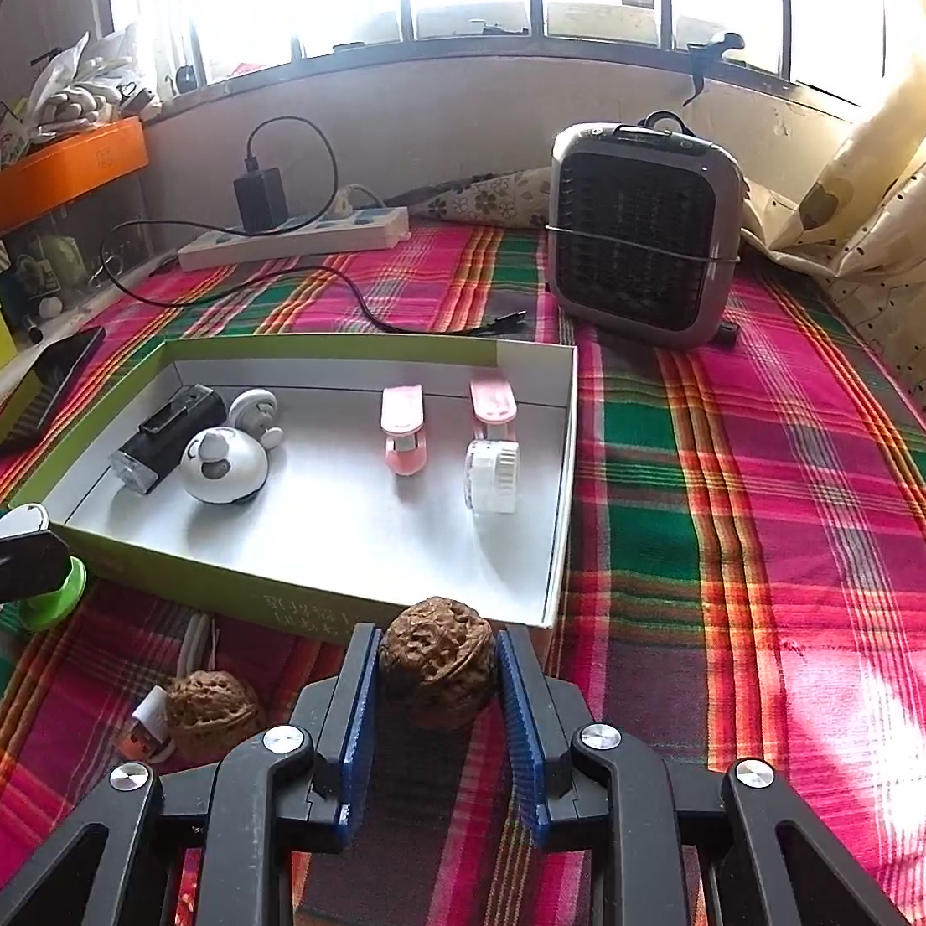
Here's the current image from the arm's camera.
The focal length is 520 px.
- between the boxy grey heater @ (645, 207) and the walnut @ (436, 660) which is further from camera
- Farther: the boxy grey heater
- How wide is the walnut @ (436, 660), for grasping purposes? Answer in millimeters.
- Somewhere near 24 mm.
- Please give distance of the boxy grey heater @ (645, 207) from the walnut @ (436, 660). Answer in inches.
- Approximately 10.5 in.
